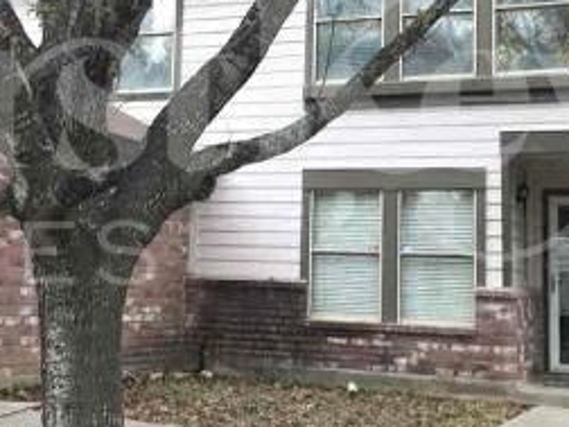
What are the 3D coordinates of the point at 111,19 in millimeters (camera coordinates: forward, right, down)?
(4527, -749, -842)

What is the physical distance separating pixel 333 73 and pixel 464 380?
385 centimetres

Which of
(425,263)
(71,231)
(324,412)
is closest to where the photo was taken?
(71,231)

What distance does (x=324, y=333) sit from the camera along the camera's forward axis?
502 inches

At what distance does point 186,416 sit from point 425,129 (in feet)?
14.8

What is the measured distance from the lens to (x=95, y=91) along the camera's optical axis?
461cm

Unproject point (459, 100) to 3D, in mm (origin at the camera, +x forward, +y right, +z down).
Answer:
(12117, 1982, -1288)

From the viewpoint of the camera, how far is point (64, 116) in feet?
14.7

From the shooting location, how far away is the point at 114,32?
457 cm

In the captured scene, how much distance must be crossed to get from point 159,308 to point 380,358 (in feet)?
8.67

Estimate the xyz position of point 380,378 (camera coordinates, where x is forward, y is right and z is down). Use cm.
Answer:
(1238, 109, 187)

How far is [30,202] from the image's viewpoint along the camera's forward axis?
176 inches

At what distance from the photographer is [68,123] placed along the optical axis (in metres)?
4.49

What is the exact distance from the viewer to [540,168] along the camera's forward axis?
13.2 meters

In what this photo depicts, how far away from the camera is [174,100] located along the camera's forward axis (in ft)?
15.5

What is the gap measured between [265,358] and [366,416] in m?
2.92

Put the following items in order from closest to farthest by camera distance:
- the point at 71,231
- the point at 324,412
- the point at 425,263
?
the point at 71,231, the point at 324,412, the point at 425,263

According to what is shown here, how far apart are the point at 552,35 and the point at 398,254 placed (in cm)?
302

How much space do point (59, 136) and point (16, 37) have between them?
522 millimetres

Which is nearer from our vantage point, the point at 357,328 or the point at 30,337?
the point at 30,337

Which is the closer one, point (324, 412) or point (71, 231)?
point (71, 231)

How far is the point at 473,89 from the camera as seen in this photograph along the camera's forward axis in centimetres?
1202

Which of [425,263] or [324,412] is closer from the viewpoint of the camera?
[324,412]
